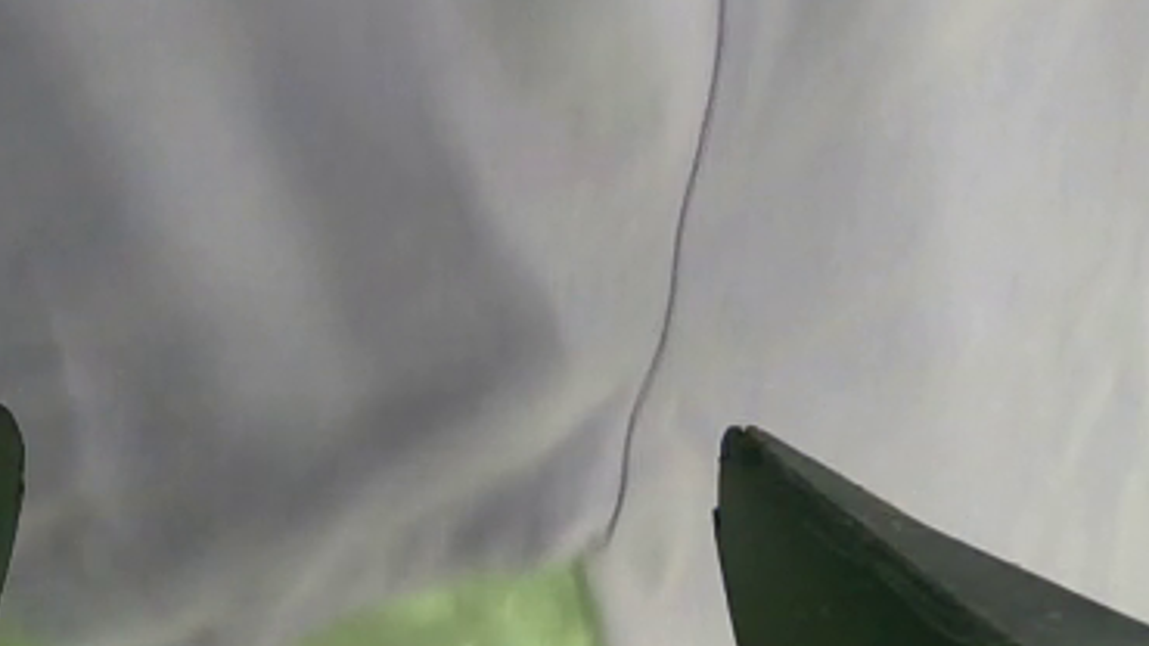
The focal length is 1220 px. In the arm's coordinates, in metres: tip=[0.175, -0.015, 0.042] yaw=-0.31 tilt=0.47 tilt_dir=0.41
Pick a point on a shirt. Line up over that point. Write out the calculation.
Shirt: at (355, 17)
Where the gripper would land: (286, 296)
Error right in the picture ≈ 0.011 m
Error up in the picture ≈ 0.041 m
Picture right, in the arm's axes = (cos(yaw), sin(yaw)) = (cos(-0.31), sin(-0.31)) = (0.952, -0.305)
Picture up, in the arm's axes = (-sin(yaw), cos(yaw)) = (0.305, 0.952)
Move = error right · picture right + error up · picture up = 0.011 · (0.952, -0.305) + 0.041 · (0.305, 0.952) = (0.023, 0.036) m
Goal = tip + move = (0.175, -0.015) + (0.023, 0.036) = (0.198, 0.021) m
Distance to move = √(0.023² + 0.036²) = 0.043 m
Already lined up (within 0.02 m)? 0.043 ≥ 0.02, so no
